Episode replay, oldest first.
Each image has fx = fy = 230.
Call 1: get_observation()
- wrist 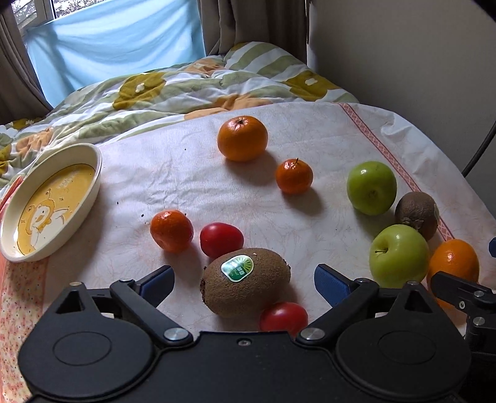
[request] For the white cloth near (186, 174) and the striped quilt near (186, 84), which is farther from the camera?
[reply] I think the striped quilt.
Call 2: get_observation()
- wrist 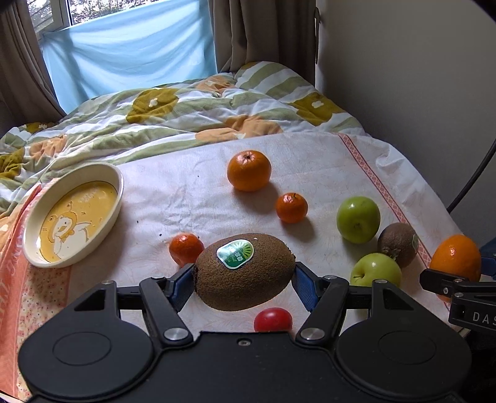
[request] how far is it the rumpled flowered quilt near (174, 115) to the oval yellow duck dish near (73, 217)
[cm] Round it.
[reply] About 64 cm.
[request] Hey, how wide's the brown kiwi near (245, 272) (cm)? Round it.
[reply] About 4 cm.
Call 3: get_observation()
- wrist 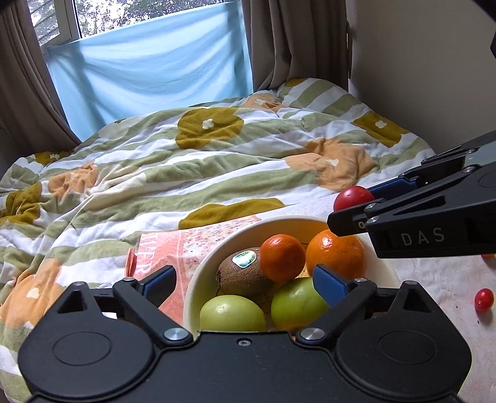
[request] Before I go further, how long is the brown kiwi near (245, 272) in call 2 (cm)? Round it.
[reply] Roughly 6 cm at its longest.
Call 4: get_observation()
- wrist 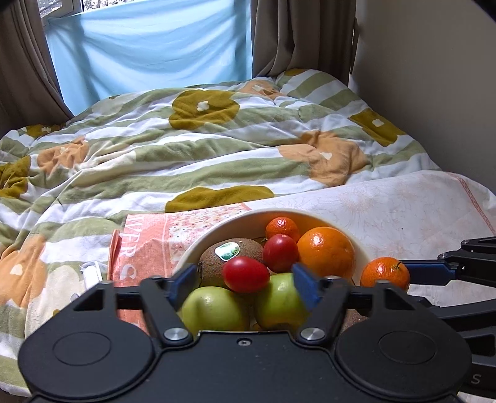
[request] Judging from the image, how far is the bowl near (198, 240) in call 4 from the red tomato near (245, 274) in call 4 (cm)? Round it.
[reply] It's about 7 cm.
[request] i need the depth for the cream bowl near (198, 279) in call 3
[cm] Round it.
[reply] It's roughly 21 cm from the lens.
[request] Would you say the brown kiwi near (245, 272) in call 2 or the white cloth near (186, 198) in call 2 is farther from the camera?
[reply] It would be the white cloth.
